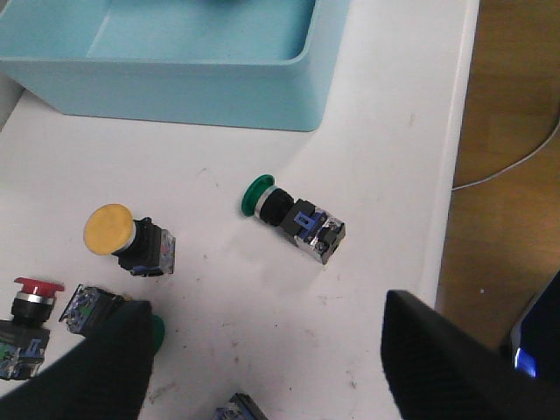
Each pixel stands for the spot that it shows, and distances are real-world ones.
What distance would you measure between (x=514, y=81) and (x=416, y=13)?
0.971m

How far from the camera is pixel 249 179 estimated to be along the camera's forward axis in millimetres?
376

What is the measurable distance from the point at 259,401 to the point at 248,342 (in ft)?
0.130

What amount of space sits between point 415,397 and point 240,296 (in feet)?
0.835

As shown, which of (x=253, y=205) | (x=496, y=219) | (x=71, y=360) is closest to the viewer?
(x=71, y=360)

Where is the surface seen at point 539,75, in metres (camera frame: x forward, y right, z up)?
(1.188, 0.711, 0.316)

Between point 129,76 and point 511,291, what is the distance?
981 millimetres

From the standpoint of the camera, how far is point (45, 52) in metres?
0.442

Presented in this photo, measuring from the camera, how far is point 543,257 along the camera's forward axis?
1010mm

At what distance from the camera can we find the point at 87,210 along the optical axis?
1.325 feet

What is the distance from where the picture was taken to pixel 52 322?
1.190ft

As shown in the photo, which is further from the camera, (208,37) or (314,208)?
(208,37)

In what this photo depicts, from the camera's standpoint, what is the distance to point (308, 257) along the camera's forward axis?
1.089ft

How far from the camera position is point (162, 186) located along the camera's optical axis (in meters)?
0.395

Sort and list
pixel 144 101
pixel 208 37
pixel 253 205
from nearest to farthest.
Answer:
pixel 253 205, pixel 144 101, pixel 208 37

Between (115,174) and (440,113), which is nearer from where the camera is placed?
(440,113)

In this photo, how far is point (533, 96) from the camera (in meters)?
1.169

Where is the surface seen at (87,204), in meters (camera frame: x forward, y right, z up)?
(0.406, -0.181, -0.013)

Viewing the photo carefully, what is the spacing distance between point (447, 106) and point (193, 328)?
26.9cm

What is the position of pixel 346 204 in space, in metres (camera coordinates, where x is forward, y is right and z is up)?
(0.343, 0.053, -0.011)

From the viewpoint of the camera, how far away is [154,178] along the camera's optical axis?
40.1 cm

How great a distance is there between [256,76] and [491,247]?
36.78 inches

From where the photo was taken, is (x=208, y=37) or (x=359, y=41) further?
(x=208, y=37)
